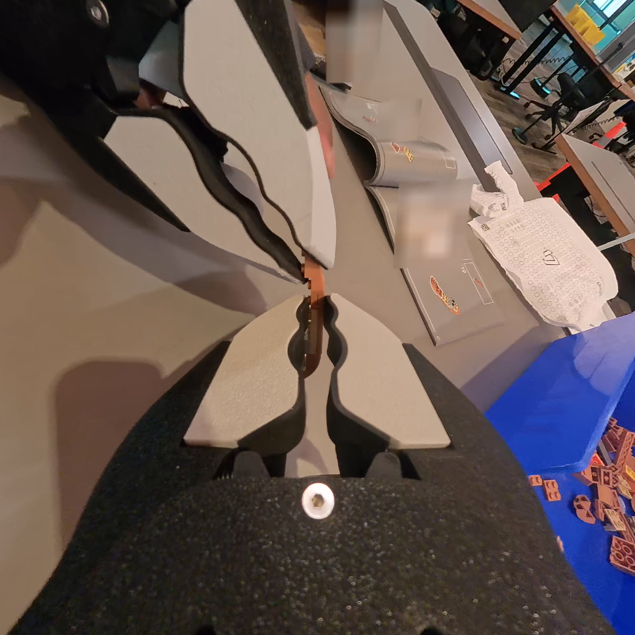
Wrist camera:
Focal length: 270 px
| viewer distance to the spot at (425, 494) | 2.0 in |
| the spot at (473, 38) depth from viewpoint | 77.1 in |
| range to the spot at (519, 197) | 15.2 in |
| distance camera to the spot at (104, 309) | 6.3 in |
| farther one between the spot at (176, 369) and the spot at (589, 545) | the spot at (589, 545) |
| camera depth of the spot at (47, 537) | 4.7 in |
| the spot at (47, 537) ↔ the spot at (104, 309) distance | 4.4 in |
